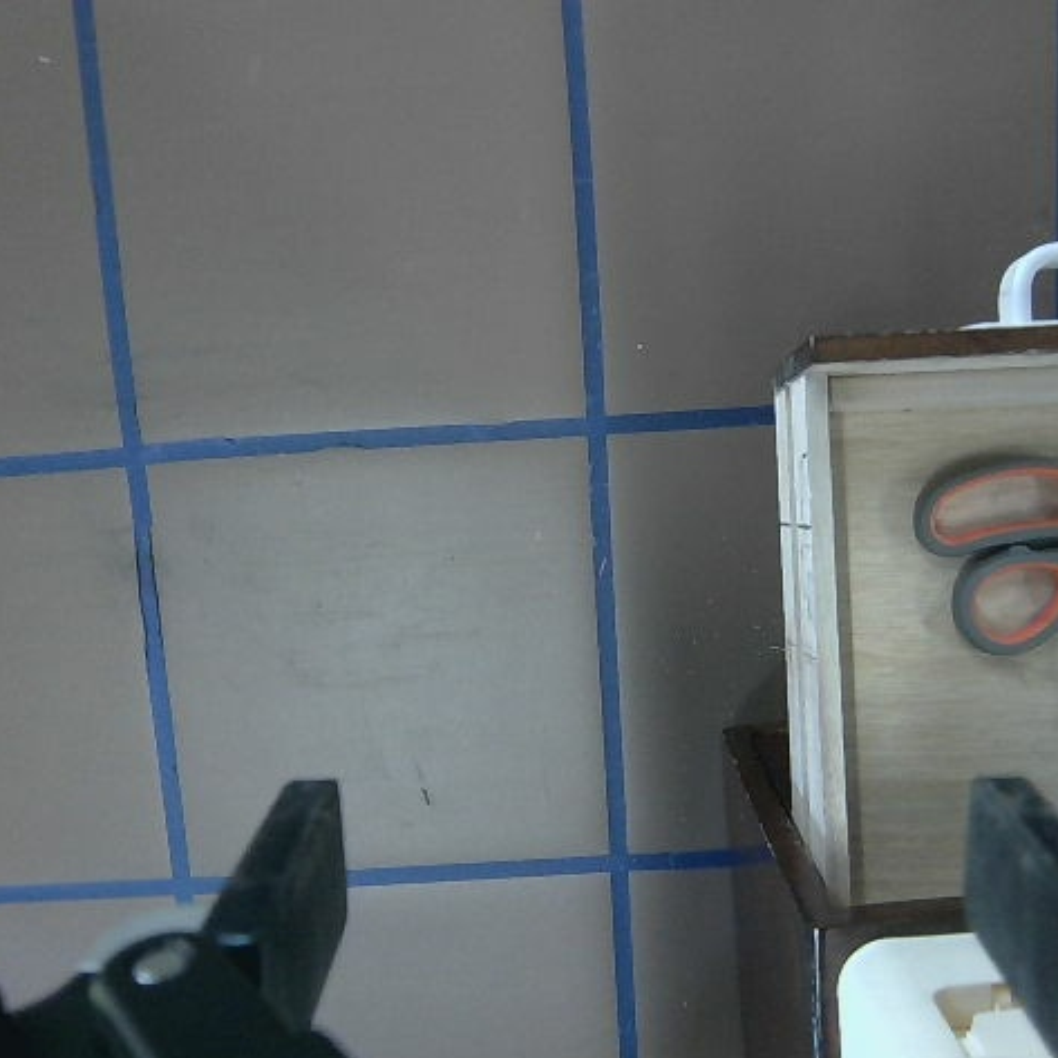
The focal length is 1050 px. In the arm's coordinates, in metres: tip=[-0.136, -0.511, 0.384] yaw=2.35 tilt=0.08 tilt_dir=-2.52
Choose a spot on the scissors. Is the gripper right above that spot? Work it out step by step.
Scissors: at (1045, 535)
Spot straight below the gripper: (610, 513)
Gap right in the picture ≈ 0.172 m
Gap up in the picture ≈ 0.002 m
Picture right, in the arm's axes = (cos(yaw), sin(yaw)) = (cos(2.35), sin(2.35)) = (-0.703, 0.711)
Picture up, in the arm's axes = (-sin(yaw), cos(yaw)) = (-0.711, -0.703)
Move = gap right * picture right + gap up * picture up = 0.172 * (-0.703, 0.711) + 0.002 * (-0.711, -0.703) = (-0.122, 0.121) m
Goal = tip + move = (-0.136, -0.511) + (-0.122, 0.121) = (-0.258, -0.390) m
Length of the move = sqrt((-0.122)^2 + 0.121^2) = 0.172 m
Lined up (within 0.02 m)? 0.172 >= 0.02, so no
